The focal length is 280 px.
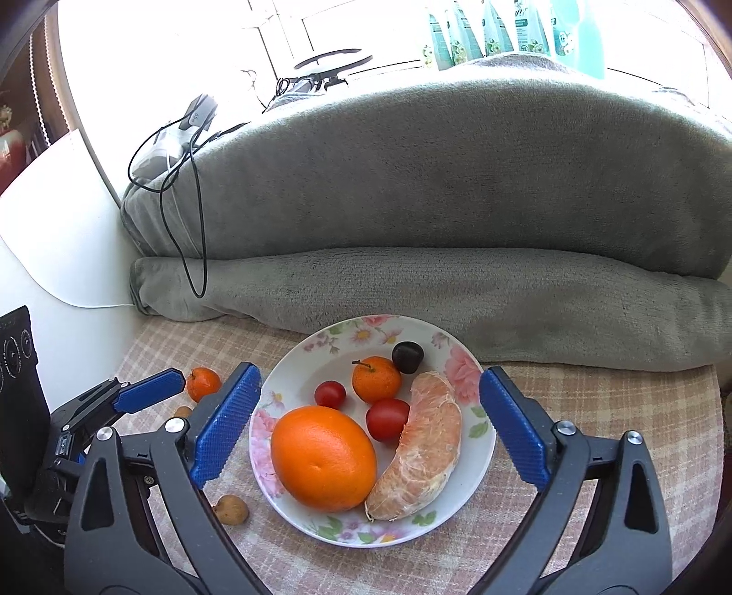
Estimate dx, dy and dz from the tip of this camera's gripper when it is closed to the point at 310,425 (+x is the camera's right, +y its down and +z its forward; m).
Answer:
(-0.035, 0.043, 0.019)

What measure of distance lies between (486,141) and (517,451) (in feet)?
0.531

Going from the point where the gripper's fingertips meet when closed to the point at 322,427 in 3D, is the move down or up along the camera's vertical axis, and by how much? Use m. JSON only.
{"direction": "down", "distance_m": 0.043}

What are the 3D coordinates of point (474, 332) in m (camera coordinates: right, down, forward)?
(0.080, 0.033, 0.199)

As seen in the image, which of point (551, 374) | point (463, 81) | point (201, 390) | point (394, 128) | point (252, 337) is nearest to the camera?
point (463, 81)

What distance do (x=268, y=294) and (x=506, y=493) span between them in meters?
0.262

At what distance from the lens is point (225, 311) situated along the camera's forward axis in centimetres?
31.6

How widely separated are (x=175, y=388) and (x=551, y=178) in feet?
0.947

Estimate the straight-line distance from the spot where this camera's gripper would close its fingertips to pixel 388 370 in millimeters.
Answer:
73

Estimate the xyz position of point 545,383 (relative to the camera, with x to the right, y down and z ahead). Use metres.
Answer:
(0.140, 0.074, 0.182)

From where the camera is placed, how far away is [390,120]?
15.5 centimetres

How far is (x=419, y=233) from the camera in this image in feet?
0.700

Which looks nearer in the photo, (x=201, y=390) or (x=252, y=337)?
(x=201, y=390)

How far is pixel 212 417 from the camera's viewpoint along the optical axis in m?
0.070

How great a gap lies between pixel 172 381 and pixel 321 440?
0.113m

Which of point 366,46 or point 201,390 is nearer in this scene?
point 201,390

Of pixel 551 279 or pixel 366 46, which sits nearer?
pixel 551 279

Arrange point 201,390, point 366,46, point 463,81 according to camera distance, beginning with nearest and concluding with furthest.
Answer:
1. point 463,81
2. point 201,390
3. point 366,46

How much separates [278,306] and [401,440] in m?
0.167

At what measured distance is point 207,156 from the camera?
0.223 metres

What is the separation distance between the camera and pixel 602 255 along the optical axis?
15.8 cm

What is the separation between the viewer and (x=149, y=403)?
0.458 ft

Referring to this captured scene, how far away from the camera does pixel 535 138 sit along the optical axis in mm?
129

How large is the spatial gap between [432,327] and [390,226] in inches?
3.35

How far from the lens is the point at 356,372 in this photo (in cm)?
20.2

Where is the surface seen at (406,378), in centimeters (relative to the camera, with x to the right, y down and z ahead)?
(2.9, 6.8, 20.6)

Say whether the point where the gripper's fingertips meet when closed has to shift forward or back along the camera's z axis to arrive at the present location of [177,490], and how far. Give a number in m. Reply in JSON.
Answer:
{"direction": "back", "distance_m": 0.089}
